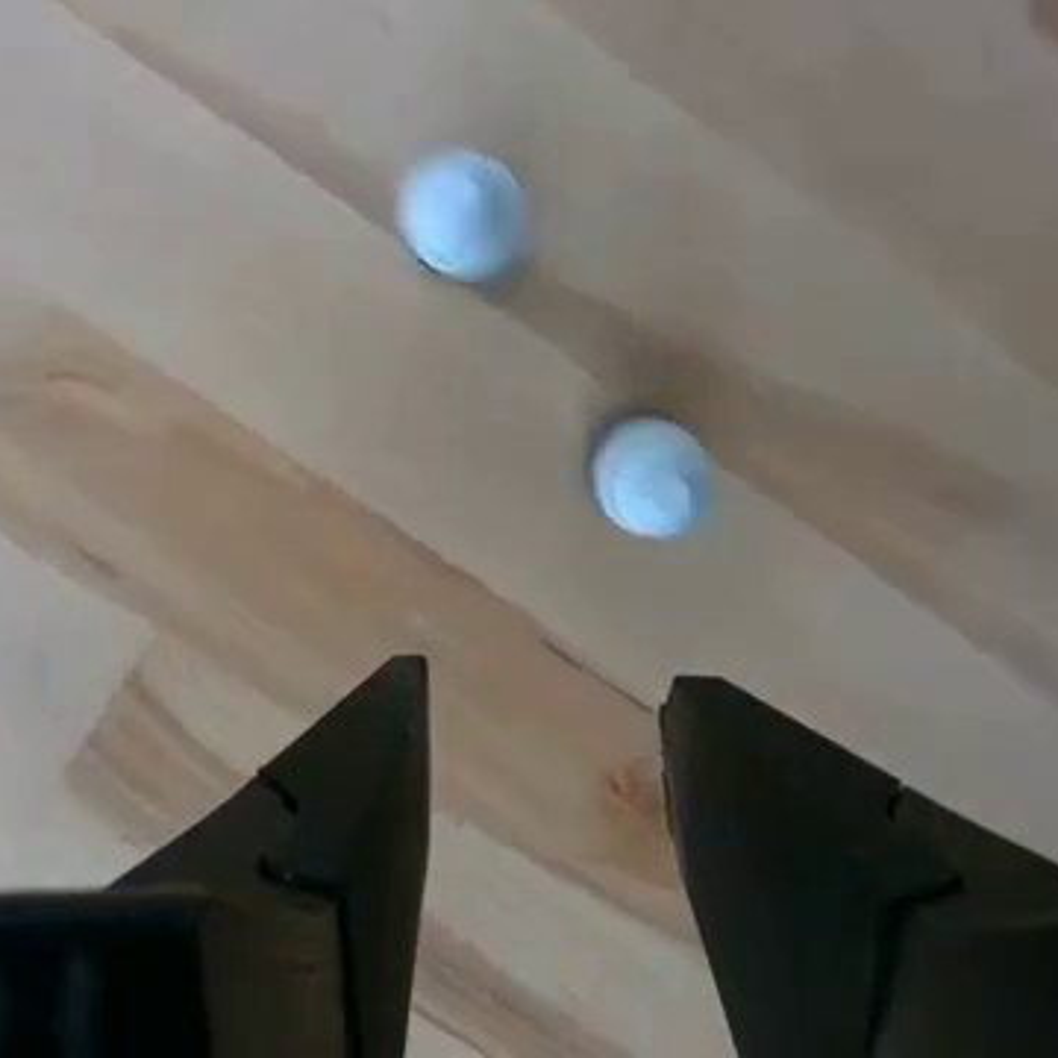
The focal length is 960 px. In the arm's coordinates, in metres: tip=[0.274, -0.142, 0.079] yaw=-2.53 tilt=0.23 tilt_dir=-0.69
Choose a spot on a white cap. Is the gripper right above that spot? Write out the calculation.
White cap: pixel (650, 471)
Where the gripper would land: (552, 588)
Offset right in the picture ≈ 0.014 m
Offset up in the picture ≈ 0.025 m
Picture right, in the arm's axes = (cos(yaw), sin(yaw)) = (cos(-2.53), sin(-2.53)) = (-0.819, -0.574)
Picture up, in the arm's axes = (-sin(yaw), cos(yaw)) = (0.574, -0.819)
Move = offset right · picture right + offset up · picture up = 0.014 · (-0.819, -0.574) + 0.025 · (0.574, -0.819) = (0.003, -0.029) m
Goal = tip + move = (0.274, -0.142) + (0.003, -0.029) = (0.277, -0.171) m
Length of the move = √(0.003² + (-0.029)²) = 0.029 m
Lined up (within 0.02 m)? 0.029 ≥ 0.02, so no
